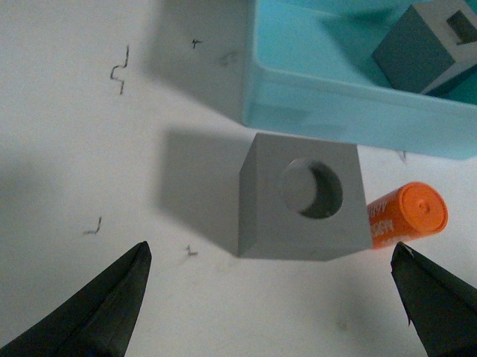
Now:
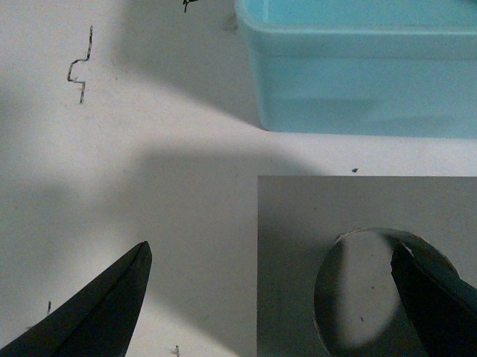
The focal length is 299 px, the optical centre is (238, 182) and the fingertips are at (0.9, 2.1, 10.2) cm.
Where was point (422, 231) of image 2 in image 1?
[326, 163]
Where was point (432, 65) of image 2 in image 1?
[338, 97]
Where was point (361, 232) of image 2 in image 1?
[301, 164]
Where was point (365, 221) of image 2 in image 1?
[304, 155]
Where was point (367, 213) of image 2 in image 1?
[305, 153]
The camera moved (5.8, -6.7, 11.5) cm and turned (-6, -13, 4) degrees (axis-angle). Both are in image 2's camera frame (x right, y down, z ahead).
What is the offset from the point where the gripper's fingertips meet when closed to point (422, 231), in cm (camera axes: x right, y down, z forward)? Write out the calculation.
In image 1: (326, 163)
Lens distortion: small
With the camera's turn undone = (326, 163) rotated by (6, 13, -4) degrees = (405, 118)
Disparity in y = 118 − 231 = -113 px
Pixels from centre = 118 − 182 = -64 px
Depth = (focal length × move down − pixels from centre × move ahead) / disparity = (299 × (-6.7) − (-64) × 11.5) / (-113) = (-2003.3 − (-736)) / (-113) = -1267.3 / (-113) = 11.2 cm
Right of the camera = (x − centre x) × depth / focal length = (422 − 238) × 11.2 / 299 = 6.9 cm
Down from the camera = (y − centre y) × depth / focal length = (231 − 182) × 11.2 / 299 = 1.8 cm
Offset = (right, down, depth) − fingertips = (6.9, 1.8, 11.2) − (0.9, 2.1, 10.2) = (6.0, -0.3, 1.0) cm
Between the fingers? no
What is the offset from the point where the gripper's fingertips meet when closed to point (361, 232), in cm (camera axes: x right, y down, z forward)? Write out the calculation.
In image 1: (301, 164)
Lens distortion: small
With the camera's turn undone = (301, 164) rotated by (6, 13, -4) degrees = (375, 122)
Disparity in y = 122 − 232 = -110 px
Pixels from centre = 122 − 182 = -60 px
Depth = (focal length × move down − pixels from centre × move ahead) / disparity = (299 × (-6.7) − (-60) × 11.5) / (-110) = (-2003.3 − (-690)) / (-110) = -1313.3 / (-110) = 11.9 cm
Right of the camera = (x − centre x) × depth / focal length = (361 − 238) × 11.9 / 299 = 4.9 cm
Down from the camera = (y − centre y) × depth / focal length = (232 − 182) × 11.9 / 299 = 2.0 cm
Offset = (right, down, depth) − fingertips = (4.9, 2.0, 11.9) − (0.9, 2.1, 10.2) = (4.0, -0.1, 1.7) cm
Between the fingers? no
